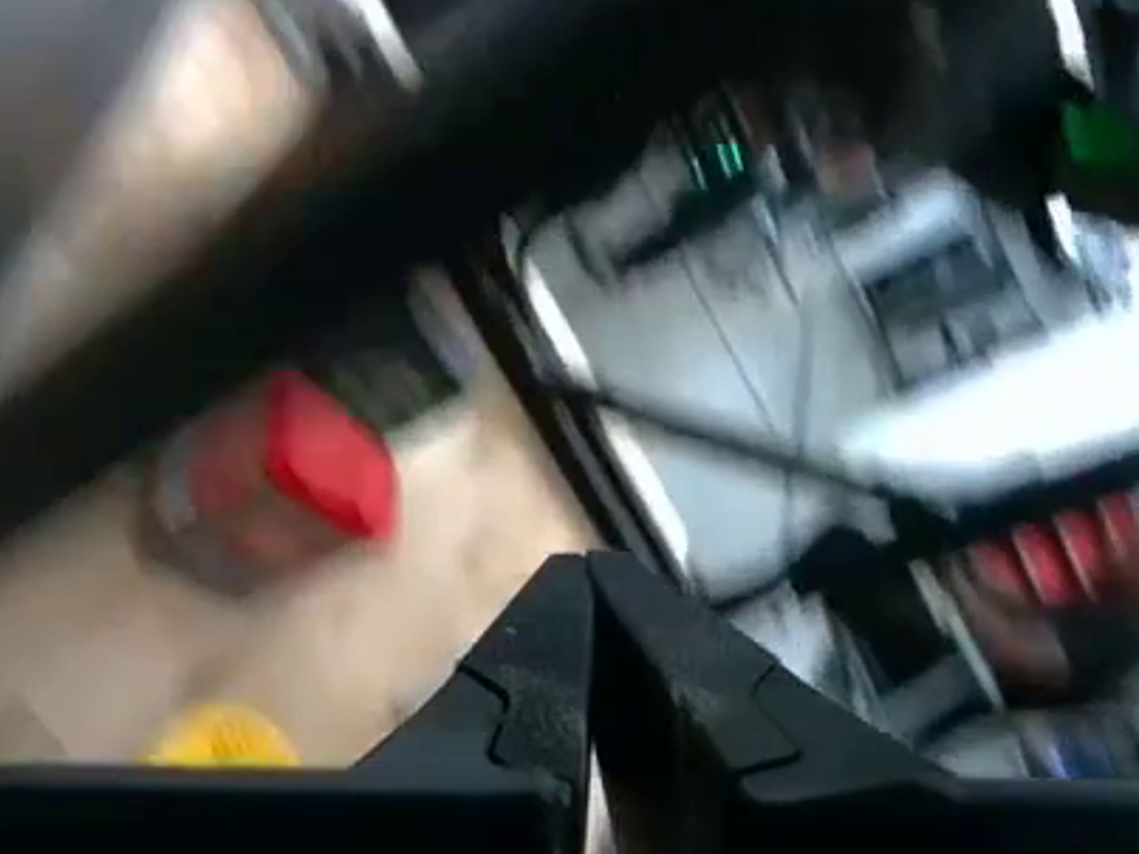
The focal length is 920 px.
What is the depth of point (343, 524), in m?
0.343
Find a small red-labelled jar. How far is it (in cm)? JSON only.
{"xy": [272, 482], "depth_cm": 32.7}
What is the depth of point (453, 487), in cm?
58.4
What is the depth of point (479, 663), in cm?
7.5
